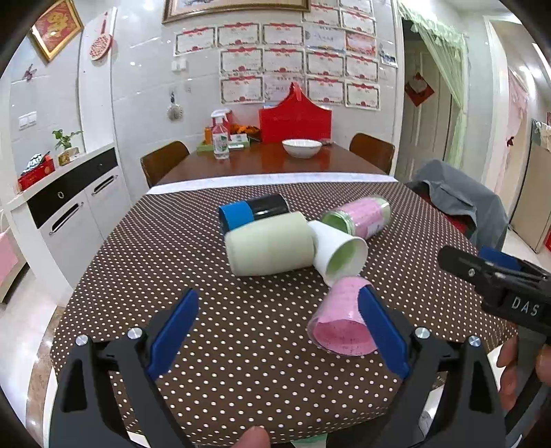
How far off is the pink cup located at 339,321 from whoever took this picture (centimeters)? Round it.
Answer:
approx. 18 cm
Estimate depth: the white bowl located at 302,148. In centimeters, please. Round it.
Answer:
approx. 79 cm
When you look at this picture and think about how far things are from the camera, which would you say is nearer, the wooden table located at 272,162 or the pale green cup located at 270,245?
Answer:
the pale green cup
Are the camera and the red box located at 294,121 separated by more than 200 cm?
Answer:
nope
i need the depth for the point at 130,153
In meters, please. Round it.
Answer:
approx. 1.21 m
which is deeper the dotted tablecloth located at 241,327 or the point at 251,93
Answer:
the point at 251,93
